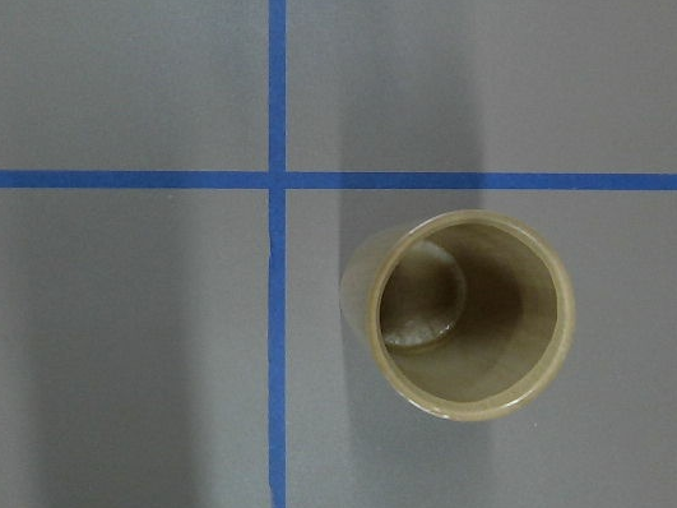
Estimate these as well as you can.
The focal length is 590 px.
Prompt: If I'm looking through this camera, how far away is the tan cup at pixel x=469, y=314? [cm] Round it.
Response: 34 cm

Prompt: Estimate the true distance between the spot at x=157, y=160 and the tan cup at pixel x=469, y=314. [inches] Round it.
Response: 8 in

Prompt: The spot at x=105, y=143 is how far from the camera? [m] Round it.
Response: 0.34 m

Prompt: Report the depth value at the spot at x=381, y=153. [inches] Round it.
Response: 14 in

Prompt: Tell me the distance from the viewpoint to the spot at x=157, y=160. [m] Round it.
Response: 0.34 m

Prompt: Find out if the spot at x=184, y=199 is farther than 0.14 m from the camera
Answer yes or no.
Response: yes

